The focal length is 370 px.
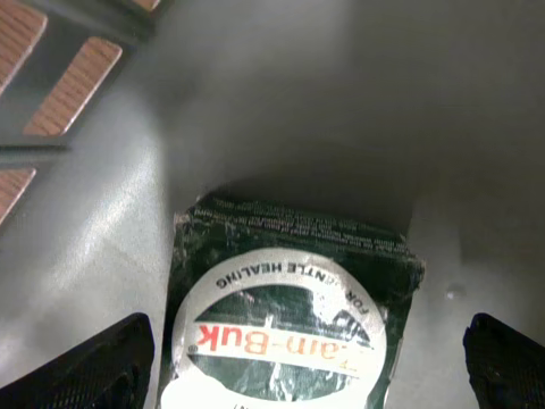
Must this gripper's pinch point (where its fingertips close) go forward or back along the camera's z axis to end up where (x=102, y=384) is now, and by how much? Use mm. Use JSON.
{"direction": "back", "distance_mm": 17}

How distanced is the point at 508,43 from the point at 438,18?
0.020 m

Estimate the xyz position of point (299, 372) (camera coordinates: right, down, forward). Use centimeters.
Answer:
(0.7, 4.5, 9.8)

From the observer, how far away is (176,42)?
9.6cm

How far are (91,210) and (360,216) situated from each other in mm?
79

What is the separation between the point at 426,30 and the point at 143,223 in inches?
3.82

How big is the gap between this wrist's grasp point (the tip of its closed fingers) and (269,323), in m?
0.009

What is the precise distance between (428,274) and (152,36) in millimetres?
103

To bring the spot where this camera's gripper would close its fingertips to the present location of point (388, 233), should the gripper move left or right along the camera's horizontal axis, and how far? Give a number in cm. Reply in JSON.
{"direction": "right", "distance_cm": 2.6}

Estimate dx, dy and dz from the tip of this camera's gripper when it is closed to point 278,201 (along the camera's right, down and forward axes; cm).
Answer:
(-0.6, -3.5, 1.5)

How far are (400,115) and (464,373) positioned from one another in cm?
9.1

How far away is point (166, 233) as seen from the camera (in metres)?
0.115

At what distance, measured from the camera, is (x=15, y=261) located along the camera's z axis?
0.384 feet

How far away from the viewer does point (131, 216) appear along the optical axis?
11.4 centimetres

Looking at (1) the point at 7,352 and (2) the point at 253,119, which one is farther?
(1) the point at 7,352

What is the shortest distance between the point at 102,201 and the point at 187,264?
0.038 m

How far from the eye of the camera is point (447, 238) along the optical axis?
0.358 ft

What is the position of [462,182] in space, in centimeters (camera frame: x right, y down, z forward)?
(5.6, -0.7, 10.4)

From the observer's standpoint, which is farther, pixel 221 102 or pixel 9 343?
pixel 9 343

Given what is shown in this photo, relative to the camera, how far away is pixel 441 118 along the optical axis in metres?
0.100

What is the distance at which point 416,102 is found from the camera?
10.0 cm

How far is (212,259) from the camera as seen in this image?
0.092m

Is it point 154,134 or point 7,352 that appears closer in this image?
point 154,134

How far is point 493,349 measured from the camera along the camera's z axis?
0.076 m

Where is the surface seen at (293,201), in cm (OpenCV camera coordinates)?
(0.6, -0.1, 11.0)
